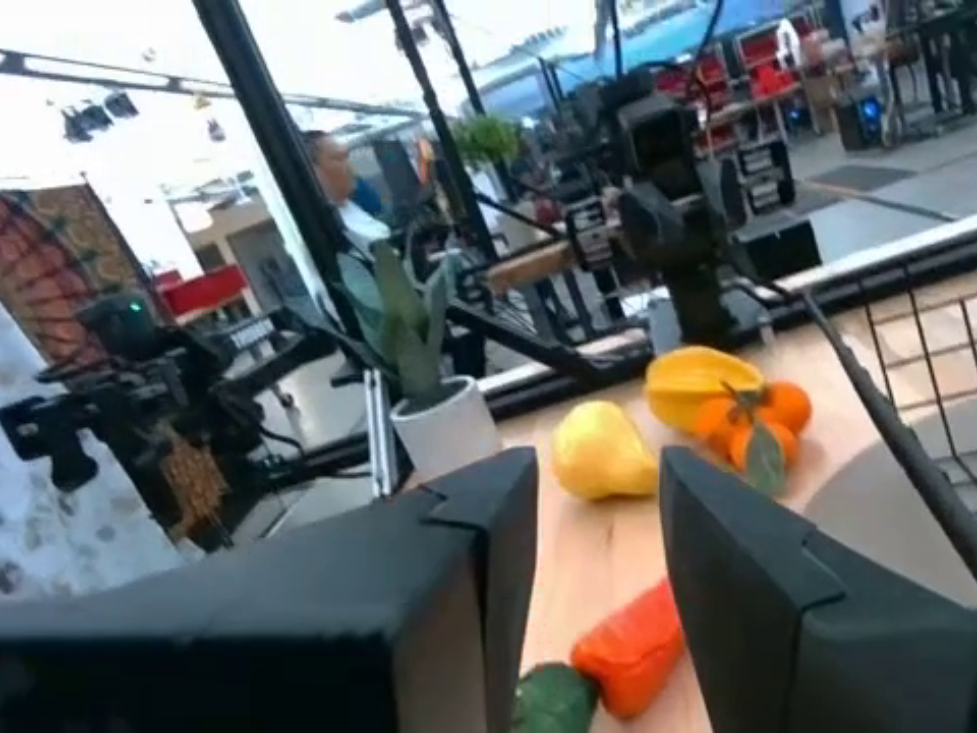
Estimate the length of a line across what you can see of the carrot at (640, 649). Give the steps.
Actual span ≈ 3.9 cm
Opposite edges: (613, 615), (665, 680)
Apparent span = sqrt((665 - 613)^2 + (680 - 615)^2) = 83 px
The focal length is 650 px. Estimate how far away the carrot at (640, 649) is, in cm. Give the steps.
Depth = focal length * actual span / apparent span = 650 * 3.9 / 83 = 30.5 cm
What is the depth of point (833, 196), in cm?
456.5
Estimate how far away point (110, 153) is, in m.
3.58
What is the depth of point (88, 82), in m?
3.57
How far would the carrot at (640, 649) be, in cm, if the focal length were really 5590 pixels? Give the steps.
Depth = focal length * actual span / apparent span = 5590 * 3.9 / 83 = 262.7 cm
